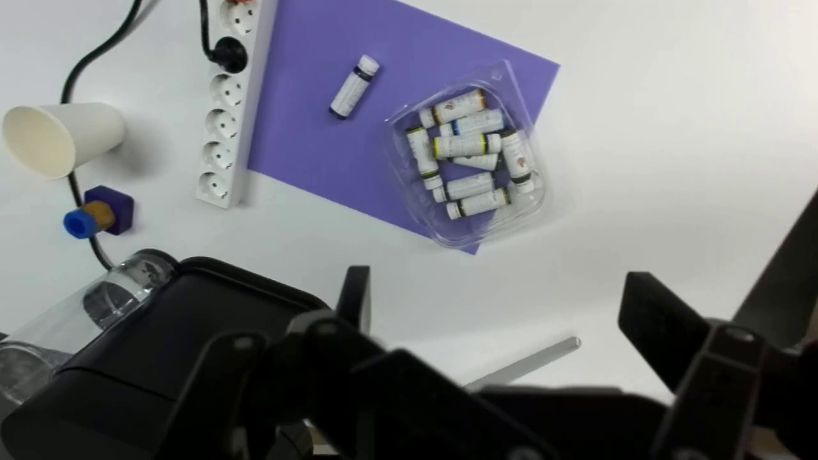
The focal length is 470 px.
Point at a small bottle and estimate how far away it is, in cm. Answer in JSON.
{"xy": [487, 202], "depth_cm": 57.4}
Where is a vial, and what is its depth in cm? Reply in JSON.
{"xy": [359, 78], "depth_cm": 53.5}
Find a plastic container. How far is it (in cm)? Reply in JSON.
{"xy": [458, 234], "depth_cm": 62.2}
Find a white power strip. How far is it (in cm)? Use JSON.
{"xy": [243, 21], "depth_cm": 51.7}
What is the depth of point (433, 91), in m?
0.55
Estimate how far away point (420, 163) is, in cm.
56.4
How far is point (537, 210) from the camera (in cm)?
59.9
